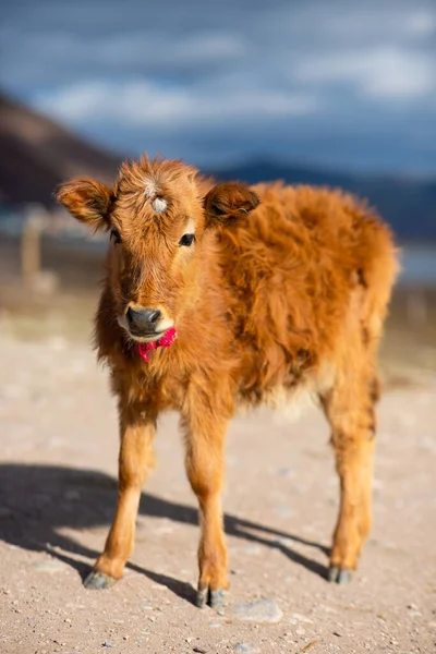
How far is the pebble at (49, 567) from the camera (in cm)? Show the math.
Opposite edges: (33, 566), (65, 566)
Physical span ≈ 21.4 cm
Apparent span = 65 - 33 = 32 px
Focal length ≈ 910 px
Distance from the camera = focal length · physical span / apparent span = 910 · 21.4 / 32 = 608.6 cm
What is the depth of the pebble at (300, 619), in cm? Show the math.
Opposite edges: (290, 614), (313, 622)
Physical span ≈ 14.7 cm
Apparent span = √((313 - 290)² + (622 - 614)²) = 24 px
Distance from the camera = focal length · physical span / apparent span = 910 · 14.7 / 24 = 557.4 cm
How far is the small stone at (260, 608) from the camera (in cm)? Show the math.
Opposite edges: (231, 610), (281, 610)
Physical span ≈ 31.2 cm
Apparent span = 281 - 231 = 50 px
Distance from the camera = focal length · physical span / apparent span = 910 · 31.2 / 50 = 567.8 cm
